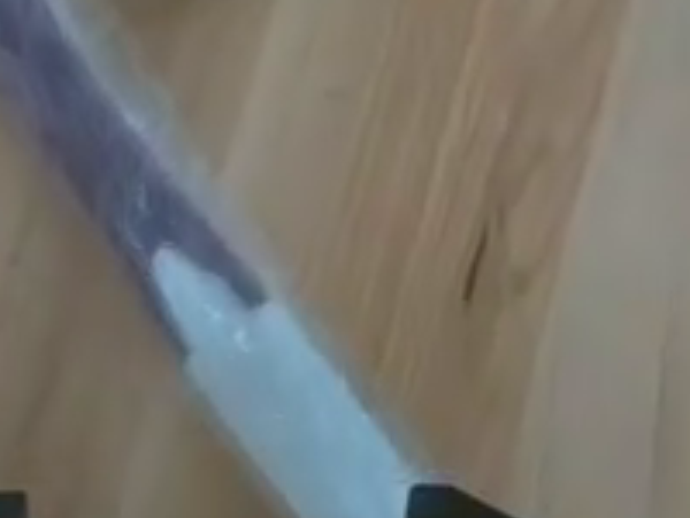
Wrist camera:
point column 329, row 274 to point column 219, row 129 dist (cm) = 2.3
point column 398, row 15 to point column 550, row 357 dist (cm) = 4.7
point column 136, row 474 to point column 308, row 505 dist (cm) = 2.0
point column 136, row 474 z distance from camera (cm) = 12.9
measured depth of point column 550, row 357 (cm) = 14.4
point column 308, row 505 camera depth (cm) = 13.1
